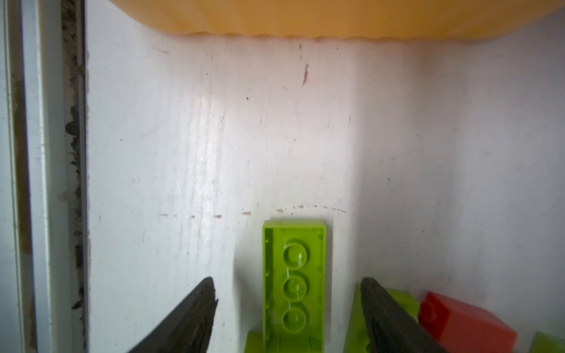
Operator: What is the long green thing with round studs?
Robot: It is a toy building brick.
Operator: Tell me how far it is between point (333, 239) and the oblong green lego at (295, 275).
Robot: approx. 1.1 inches
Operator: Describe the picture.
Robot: Dark gripper fingers reach toward green and red toy bricks on a scuffed white surface, with the edge of a yellow-orange object at the top.
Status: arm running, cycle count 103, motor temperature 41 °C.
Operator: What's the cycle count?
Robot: 103 cycles.
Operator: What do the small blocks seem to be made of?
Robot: Hard, shiny plastic.
